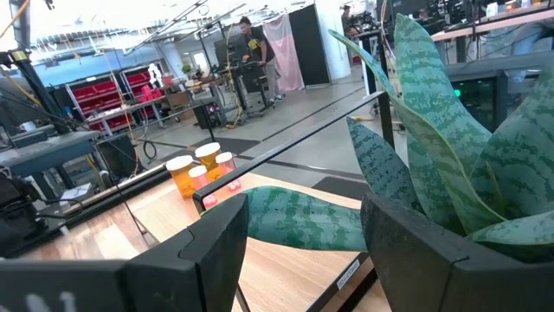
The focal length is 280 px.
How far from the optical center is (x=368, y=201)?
0.10 meters

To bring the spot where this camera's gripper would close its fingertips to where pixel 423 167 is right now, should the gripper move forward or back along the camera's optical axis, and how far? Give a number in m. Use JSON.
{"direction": "forward", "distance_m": 0.046}

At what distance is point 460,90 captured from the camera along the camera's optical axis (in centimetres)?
238.0

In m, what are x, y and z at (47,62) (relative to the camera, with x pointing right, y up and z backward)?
(-3.566, 1.449, -4.198)

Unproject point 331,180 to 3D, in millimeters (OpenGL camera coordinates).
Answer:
(438, -194, -2296)

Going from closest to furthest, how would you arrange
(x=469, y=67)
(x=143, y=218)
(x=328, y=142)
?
(x=143, y=218)
(x=469, y=67)
(x=328, y=142)

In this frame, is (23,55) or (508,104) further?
(508,104)

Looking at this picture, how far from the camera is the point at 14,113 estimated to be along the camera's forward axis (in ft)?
4.84

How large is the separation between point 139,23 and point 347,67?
3.83 m

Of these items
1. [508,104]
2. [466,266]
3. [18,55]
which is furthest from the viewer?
[508,104]

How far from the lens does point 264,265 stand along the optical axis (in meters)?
0.30

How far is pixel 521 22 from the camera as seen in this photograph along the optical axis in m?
2.04

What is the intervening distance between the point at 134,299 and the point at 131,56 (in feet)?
18.40

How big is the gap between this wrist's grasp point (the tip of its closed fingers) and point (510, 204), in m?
0.11

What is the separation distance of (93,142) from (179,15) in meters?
4.40

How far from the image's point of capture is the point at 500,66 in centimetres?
222.8

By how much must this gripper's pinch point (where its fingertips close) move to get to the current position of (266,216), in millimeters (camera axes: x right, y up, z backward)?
(-16, -8, -14)

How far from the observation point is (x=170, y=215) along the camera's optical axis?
1.577ft

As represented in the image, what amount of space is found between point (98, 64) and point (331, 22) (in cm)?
410.3

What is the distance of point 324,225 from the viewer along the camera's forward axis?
12.9 centimetres

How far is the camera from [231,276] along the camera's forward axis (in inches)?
3.25

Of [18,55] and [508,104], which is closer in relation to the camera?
[18,55]

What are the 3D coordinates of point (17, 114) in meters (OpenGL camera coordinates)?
(-1.412, 0.229, -1.477)

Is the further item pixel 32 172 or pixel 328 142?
pixel 328 142

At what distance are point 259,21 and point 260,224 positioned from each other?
5644 millimetres

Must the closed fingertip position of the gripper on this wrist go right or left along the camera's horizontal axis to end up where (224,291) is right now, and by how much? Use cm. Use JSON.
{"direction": "left", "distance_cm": 2.6}

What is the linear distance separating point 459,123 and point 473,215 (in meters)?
0.07
